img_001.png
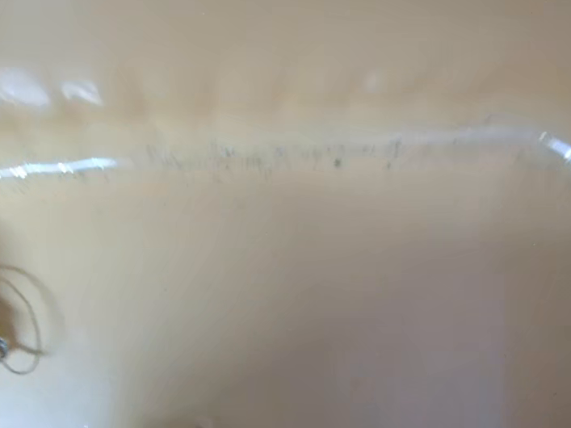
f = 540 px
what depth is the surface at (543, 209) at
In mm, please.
Roughly 149 millimetres.
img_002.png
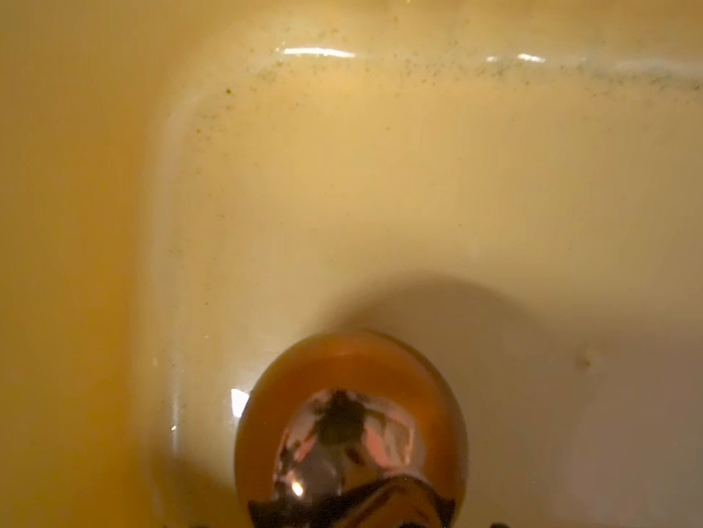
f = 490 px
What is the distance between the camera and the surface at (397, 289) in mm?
Roughly 120 millimetres.
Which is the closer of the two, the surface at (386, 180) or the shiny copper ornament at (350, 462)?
The shiny copper ornament at (350, 462).
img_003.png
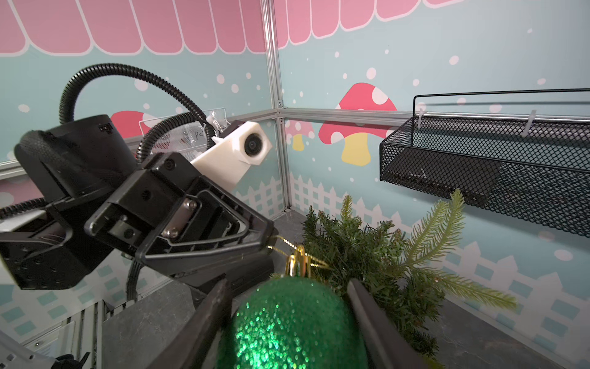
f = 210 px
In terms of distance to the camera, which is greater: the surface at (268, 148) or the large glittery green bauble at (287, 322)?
The surface at (268, 148).
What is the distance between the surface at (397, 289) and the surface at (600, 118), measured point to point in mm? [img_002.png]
Roughly 60 millimetres.
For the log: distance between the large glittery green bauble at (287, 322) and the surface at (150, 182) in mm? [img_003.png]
Roughly 132 millimetres.
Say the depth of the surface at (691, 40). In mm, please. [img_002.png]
Roughly 111 millimetres.
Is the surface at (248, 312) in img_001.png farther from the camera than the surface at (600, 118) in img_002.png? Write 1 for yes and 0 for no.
1
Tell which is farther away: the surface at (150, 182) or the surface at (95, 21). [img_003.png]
The surface at (95, 21).
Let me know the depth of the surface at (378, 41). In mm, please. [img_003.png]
Roughly 531 millimetres.
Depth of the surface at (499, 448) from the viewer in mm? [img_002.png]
Roughly 119 millimetres.
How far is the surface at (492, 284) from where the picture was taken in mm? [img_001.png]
Roughly 146 millimetres.
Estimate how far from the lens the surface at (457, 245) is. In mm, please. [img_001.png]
Roughly 145 millimetres.
